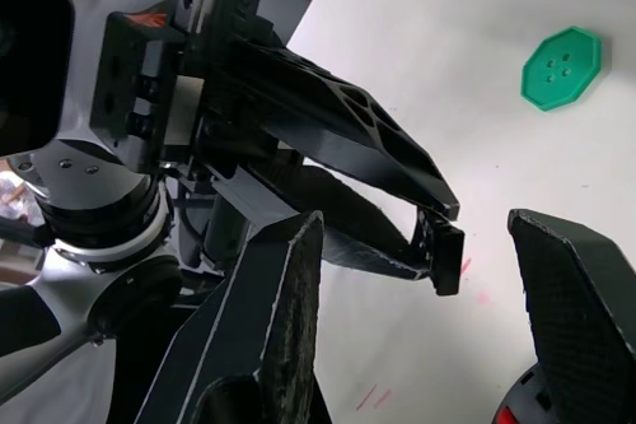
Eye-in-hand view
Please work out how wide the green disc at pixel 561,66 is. roughly 45mm
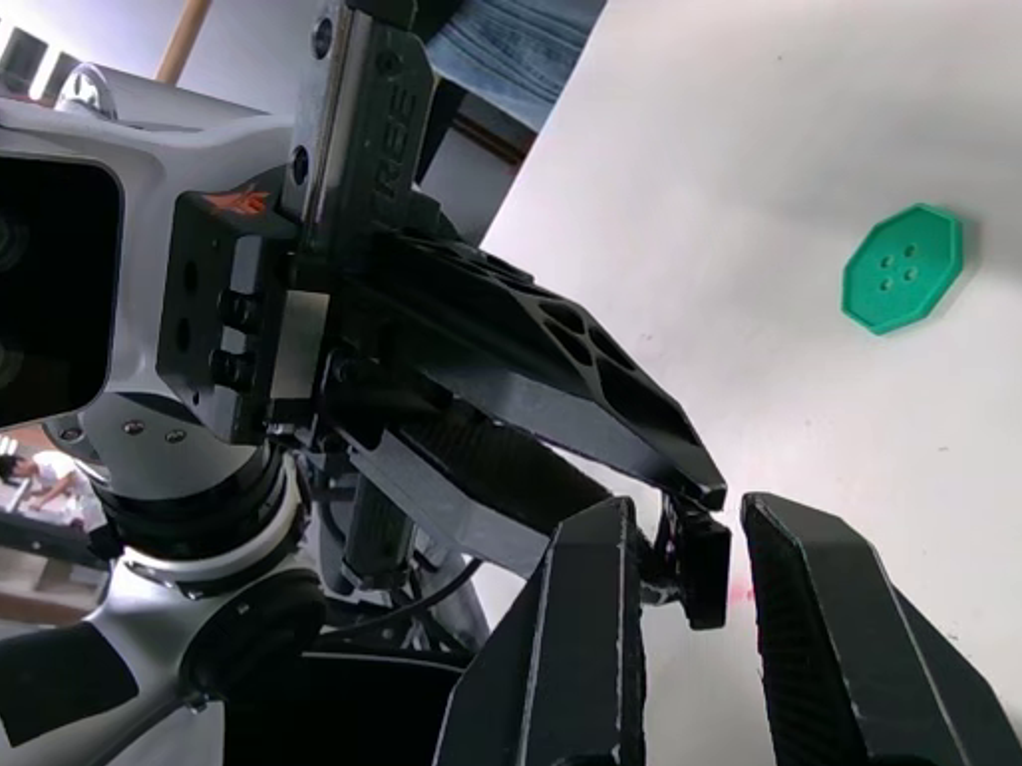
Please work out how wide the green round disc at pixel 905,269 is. roughly 45mm
